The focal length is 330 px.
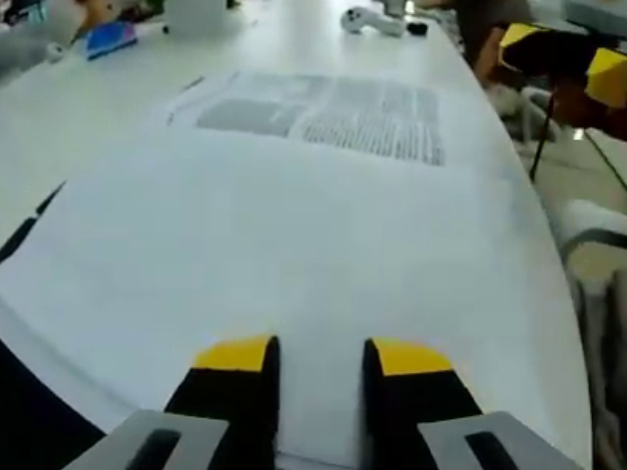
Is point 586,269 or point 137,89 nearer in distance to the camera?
point 137,89

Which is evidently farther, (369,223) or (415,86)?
(415,86)

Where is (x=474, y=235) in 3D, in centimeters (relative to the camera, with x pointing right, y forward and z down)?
(8.7, 16.1, 0.2)

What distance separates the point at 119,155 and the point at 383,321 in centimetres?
22.2

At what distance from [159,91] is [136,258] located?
0.27 metres

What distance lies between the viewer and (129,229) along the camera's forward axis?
164mm

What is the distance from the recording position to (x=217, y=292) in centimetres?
14.0

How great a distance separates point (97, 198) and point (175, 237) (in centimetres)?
7.8

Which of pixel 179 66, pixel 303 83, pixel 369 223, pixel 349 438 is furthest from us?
pixel 179 66

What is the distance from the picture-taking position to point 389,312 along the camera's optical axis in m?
0.13

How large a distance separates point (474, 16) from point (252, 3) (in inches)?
33.85

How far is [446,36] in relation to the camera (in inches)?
24.88

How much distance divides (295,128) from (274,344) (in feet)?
0.56

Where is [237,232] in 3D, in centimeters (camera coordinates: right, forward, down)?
(-3.9, 16.4, -0.1)

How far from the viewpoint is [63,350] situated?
11.1 centimetres

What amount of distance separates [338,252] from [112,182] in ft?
0.53

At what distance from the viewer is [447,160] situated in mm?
208

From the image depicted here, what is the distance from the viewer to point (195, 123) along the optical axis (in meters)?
0.24

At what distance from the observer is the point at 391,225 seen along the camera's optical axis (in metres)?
0.17

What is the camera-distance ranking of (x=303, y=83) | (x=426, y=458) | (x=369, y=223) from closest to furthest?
(x=426, y=458), (x=369, y=223), (x=303, y=83)

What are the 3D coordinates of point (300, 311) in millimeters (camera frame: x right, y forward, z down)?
(-5, 135, 32)

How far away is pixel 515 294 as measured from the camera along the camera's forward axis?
0.14 metres
